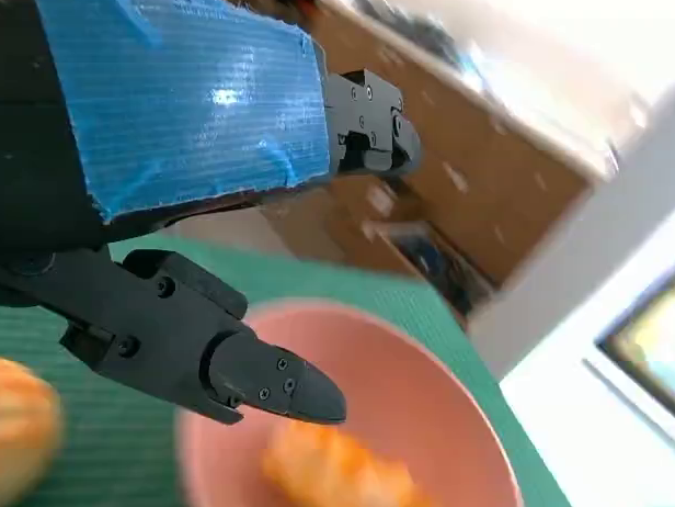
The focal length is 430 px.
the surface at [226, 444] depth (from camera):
9 inches
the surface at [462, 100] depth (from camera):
71 inches
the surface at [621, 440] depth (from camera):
35 inches
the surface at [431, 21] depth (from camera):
91 inches
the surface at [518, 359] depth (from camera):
37 inches
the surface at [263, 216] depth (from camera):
74 inches
